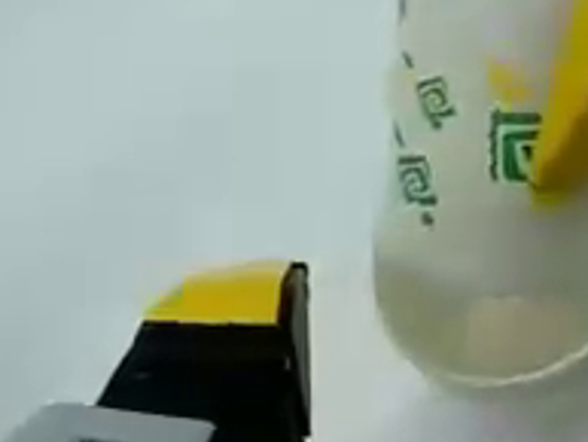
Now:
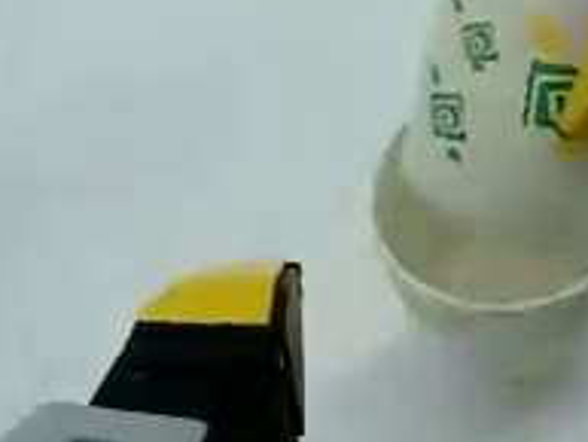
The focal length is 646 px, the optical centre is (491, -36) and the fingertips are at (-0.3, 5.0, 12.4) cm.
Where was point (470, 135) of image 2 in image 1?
[440, 198]
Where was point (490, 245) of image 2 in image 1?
[482, 310]
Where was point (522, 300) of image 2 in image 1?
[523, 372]
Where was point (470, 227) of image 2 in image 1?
[458, 293]
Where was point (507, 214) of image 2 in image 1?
[493, 277]
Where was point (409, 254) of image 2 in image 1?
[404, 326]
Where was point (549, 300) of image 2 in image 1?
[558, 365]
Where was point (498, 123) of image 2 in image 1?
[466, 182]
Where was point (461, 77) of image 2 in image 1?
[423, 138]
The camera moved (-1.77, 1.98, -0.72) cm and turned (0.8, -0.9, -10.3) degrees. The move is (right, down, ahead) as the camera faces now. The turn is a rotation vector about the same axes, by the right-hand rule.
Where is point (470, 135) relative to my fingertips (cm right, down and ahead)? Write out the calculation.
Same point in image 1: (440, 198)
Lens distortion: too large to triangulate
Depth by eye ~ 14.1 cm
Right of the camera = (x - centre x) * depth / focal length = (470 - 491) * 14.1 / 646 = -0.5 cm
Down from the camera = (y - centre y) * depth / focal length = (135 - (-36)) * 14.1 / 646 = 3.7 cm
Offset = (right, down, depth) - fingertips = (-0.5, 3.7, 14.1) - (-0.3, 5.0, 12.4) = (-0.2, -1.3, 1.7) cm
Would closing now pinch that exact spot? no
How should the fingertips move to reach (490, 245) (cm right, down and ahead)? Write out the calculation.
Same point in image 1: (482, 310)
Lens distortion: too large to triangulate
Depth by eye ~ 14.7 cm
Right of the camera ~ 0.0 cm
Down from the camera ~ 6.9 cm
Offset = (right, down, depth) - fingertips = (0.0, 6.9, 14.7) - (-0.3, 5.0, 12.4) = (0.3, 1.9, 2.3) cm
Would closing now pinch that exact spot? no
